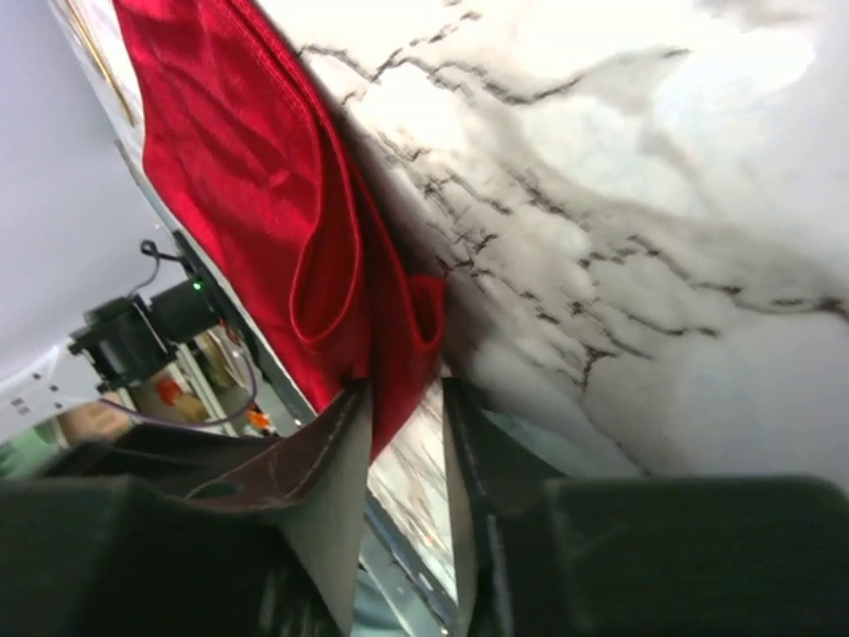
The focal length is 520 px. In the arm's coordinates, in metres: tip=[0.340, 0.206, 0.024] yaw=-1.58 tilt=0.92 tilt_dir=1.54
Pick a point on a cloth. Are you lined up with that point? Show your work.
Cloth: at (248, 162)
Where the gripper would land if lowered straight down: (416, 383)
Offset right in the picture ~ -0.111 m
Offset up in the picture ~ 0.017 m
Picture right, in the arm's axes = (cos(yaw), sin(yaw)) = (cos(-1.58), sin(-1.58)) = (-0.009, -1.000)
Picture up, in the arm's axes = (-sin(yaw), cos(yaw)) = (1.000, -0.009)
Move = offset right * picture right + offset up * picture up = -0.111 * (-0.009, -1.000) + 0.017 * (1.000, -0.009) = (0.018, 0.111) m
Goal = tip + move = (0.340, 0.206) + (0.018, 0.111) = (0.358, 0.317) m
Length of the move = sqrt(0.018**2 + 0.111**2) = 0.112 m
Lined up (within 0.02 m)? 0.112 >= 0.02, so no
